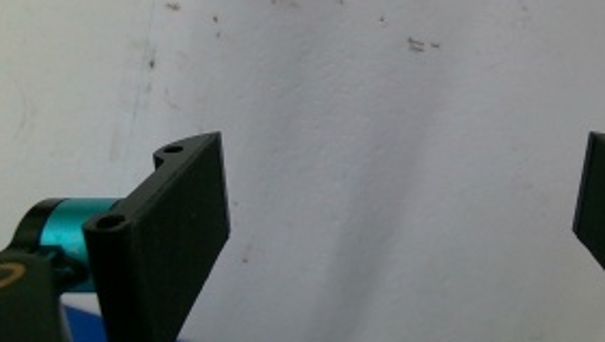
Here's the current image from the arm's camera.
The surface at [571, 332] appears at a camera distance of 9.1 in.
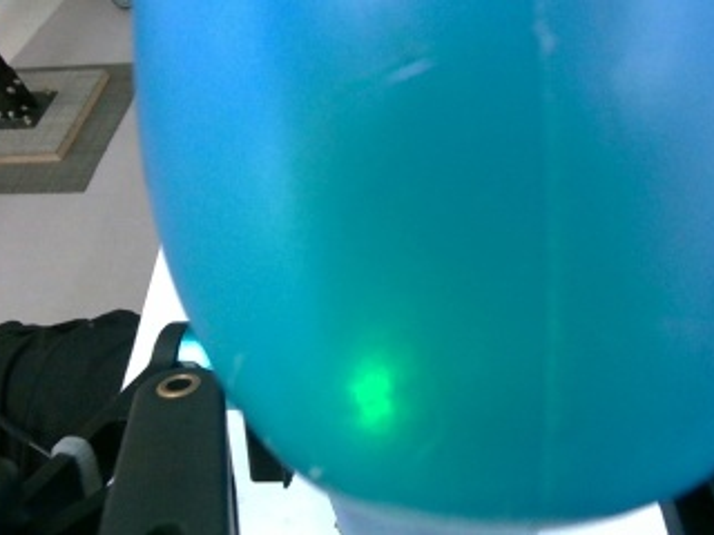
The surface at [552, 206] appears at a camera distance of 1.7 in.
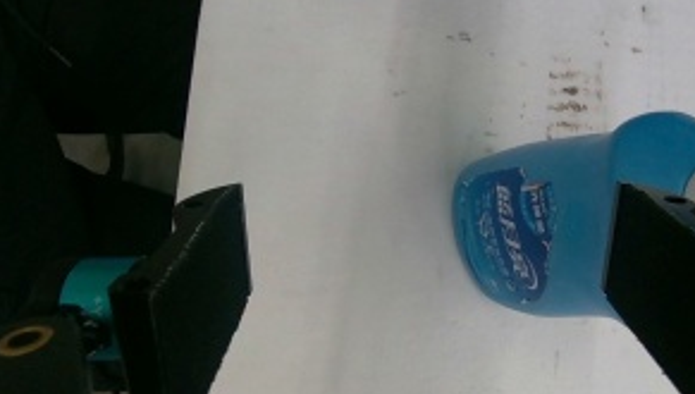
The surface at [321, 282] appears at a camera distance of 12.0 in.
